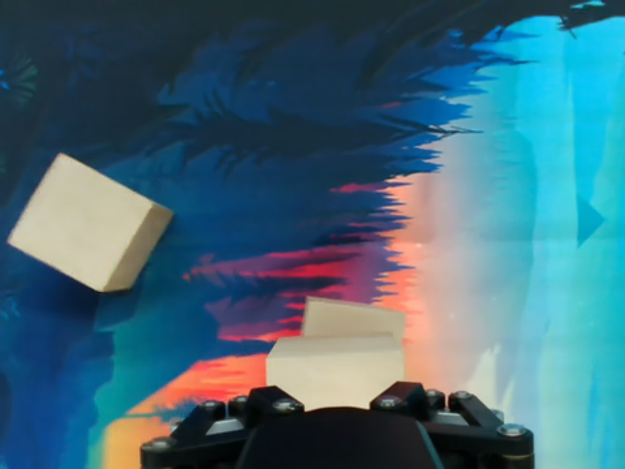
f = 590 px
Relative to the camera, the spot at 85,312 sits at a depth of sixteen inches.
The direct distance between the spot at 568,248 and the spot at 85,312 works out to thirteen inches.
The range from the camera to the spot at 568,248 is sixteen inches.
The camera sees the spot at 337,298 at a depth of sixteen inches.
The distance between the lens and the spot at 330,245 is sixteen inches.
